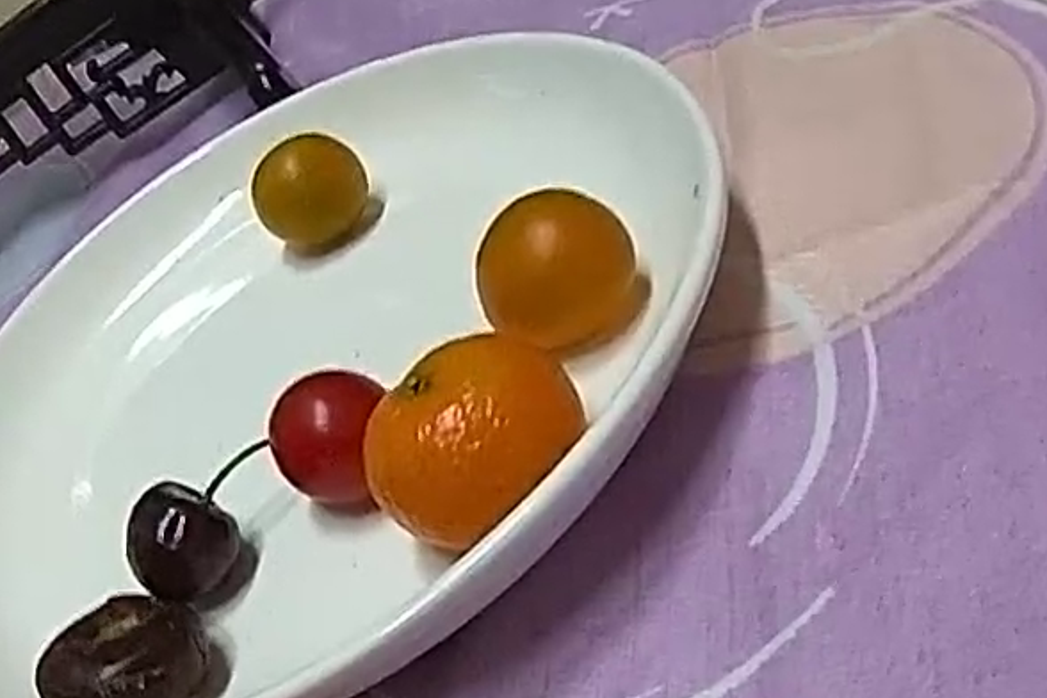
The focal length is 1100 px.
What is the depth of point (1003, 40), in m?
0.270
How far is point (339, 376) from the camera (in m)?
0.246
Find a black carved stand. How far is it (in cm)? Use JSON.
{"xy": [134, 31], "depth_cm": 46.1}
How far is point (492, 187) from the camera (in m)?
0.321
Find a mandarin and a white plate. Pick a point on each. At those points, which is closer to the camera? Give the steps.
Mandarin: at (479, 417), depth ≈ 20.7 cm
White plate: at (143, 362), depth ≈ 35.2 cm
Comparison: 20.7 < 35.2
Closer to the camera: mandarin
